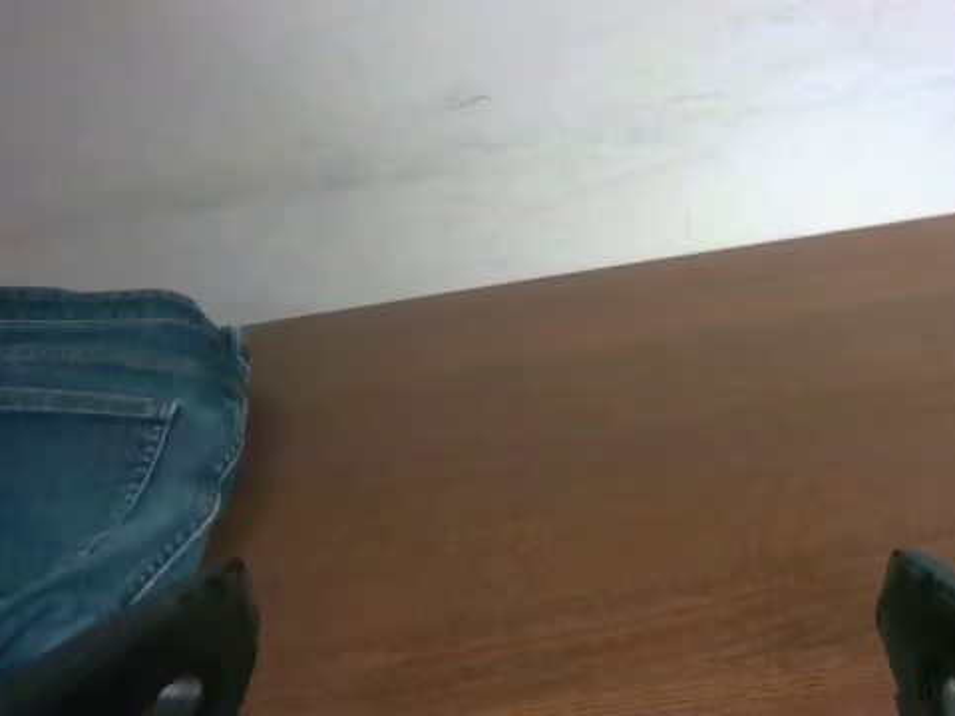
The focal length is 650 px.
Along the gripper's pointing direction, the stitched pocket at 46,454 lies ahead of the fingertips by 230 millimetres.
Taken left-right from the claw, the stitched pocket at 46,454 is located 298 millimetres to the left.
To be level with the cloth at 90,398, the gripper must still advance 266 millimetres.
The lateral shift required before the jaws line up with the cloth at 90,398 is 292 millimetres to the left.
